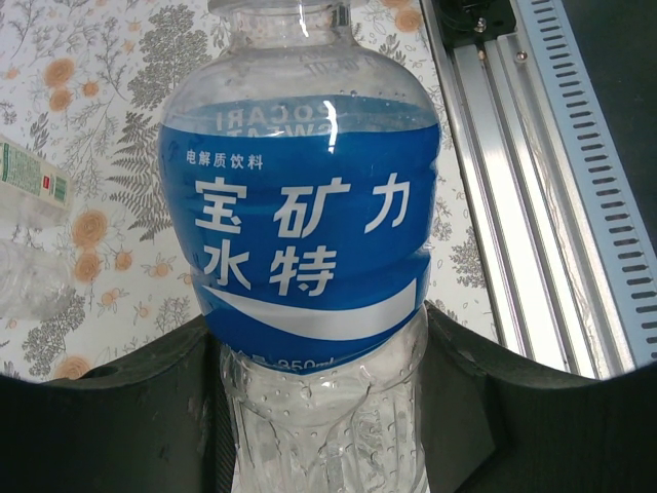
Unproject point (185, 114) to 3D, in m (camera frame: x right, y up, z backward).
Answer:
(-0.025, 0.024, -0.072)

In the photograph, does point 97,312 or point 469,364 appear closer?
point 469,364

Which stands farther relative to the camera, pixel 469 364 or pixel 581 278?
pixel 581 278

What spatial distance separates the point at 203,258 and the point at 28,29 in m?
0.624

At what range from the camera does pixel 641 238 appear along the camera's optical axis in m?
0.324

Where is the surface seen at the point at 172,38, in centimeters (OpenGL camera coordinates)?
(-17.6, 24.3, -46.3)

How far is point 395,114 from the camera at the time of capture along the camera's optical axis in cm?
7.3

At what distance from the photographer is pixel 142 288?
1.253 ft

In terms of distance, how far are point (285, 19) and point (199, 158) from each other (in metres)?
0.036

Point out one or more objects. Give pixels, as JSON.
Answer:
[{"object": "clear blue-labelled plastic bottle", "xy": [308, 236]}]

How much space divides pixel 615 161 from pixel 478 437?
37.2 cm

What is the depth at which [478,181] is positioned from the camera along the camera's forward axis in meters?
0.359

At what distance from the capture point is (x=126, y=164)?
42.4 cm

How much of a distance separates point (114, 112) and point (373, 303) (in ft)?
1.547

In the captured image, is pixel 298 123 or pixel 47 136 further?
pixel 47 136

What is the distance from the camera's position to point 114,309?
14.97 inches

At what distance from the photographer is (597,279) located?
321mm

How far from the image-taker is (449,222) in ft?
1.158
